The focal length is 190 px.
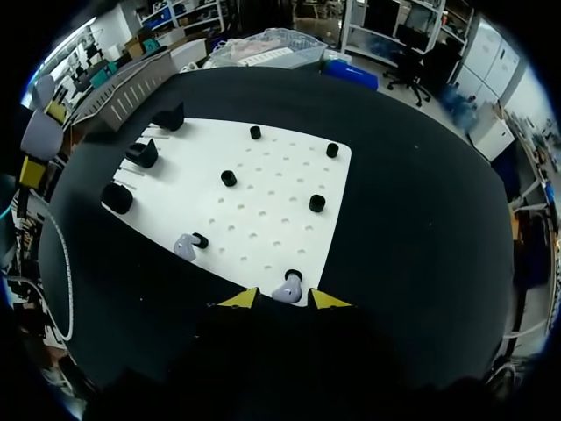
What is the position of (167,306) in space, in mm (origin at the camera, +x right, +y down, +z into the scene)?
(-108, 80, 134)

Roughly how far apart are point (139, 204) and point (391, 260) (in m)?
0.264

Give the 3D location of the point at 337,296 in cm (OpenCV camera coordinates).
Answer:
(4.3, 6.2, 13.6)

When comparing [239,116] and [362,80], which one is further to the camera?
[362,80]

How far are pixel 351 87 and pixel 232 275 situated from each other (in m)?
0.320

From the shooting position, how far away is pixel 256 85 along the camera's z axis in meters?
0.237

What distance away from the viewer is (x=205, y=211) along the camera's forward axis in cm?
15.5

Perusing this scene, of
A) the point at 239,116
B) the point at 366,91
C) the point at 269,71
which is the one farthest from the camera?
the point at 269,71

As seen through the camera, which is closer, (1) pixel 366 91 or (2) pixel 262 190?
(2) pixel 262 190

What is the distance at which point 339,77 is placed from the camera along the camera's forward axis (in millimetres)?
852

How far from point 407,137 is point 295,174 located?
0.177m

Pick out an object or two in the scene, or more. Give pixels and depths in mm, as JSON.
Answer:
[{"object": "board", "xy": [264, 188], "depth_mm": 160}]

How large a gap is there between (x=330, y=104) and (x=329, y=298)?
9.35 inches

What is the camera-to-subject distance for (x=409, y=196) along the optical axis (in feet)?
0.537

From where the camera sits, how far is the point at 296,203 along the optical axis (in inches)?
6.09

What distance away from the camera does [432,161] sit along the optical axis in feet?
0.596

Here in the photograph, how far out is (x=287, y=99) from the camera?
0.218 m

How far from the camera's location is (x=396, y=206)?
16.0 cm
